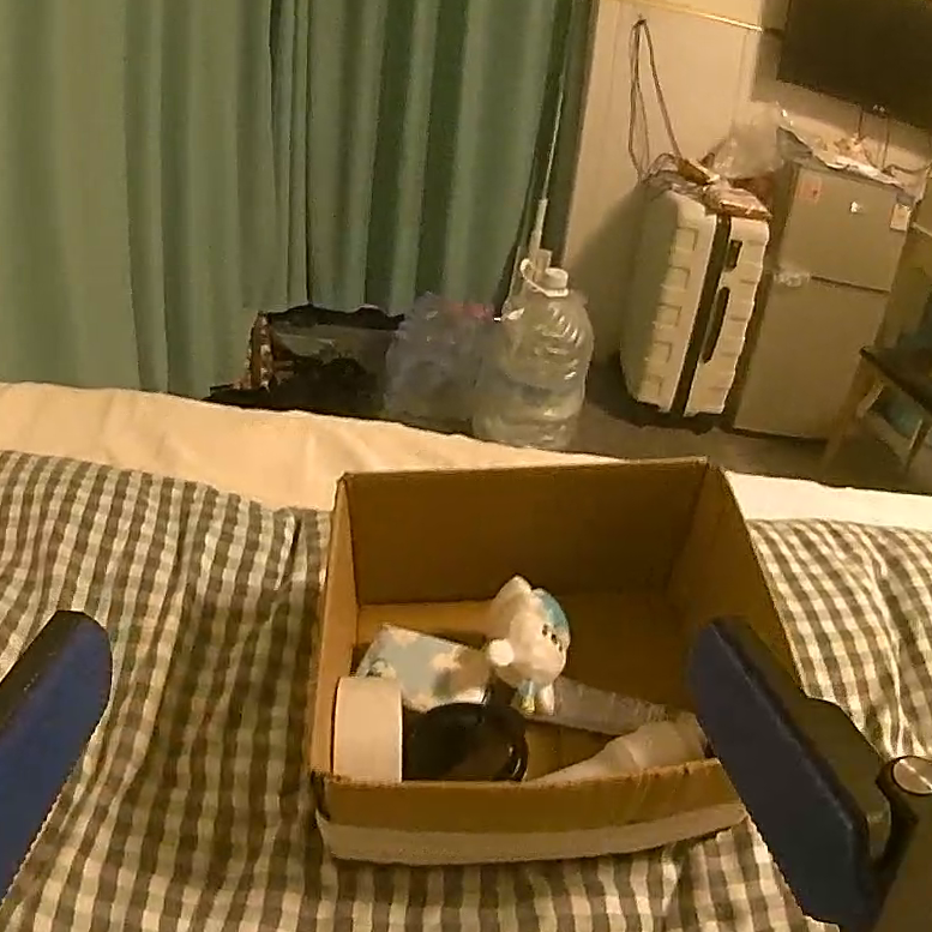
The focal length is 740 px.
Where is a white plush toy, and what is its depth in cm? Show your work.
Pixel: (530, 635)
Edges: (489, 637), (567, 655)
Size in pixels = √((567 - 489)² + (655 - 637)²) = 80 px
Actual size ≈ 4.5 cm
Distance = focal length × actual size / size in pixels = 740 × 4.5 / 80 = 41.6 cm
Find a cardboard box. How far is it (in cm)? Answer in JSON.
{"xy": [643, 548], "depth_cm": 44.7}
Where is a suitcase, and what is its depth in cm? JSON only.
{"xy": [697, 262], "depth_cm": 179.8}
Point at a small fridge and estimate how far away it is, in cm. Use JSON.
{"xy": [836, 223], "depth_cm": 171.0}
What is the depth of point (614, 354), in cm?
226.3
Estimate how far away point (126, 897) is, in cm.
29.3
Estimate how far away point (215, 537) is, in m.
0.510
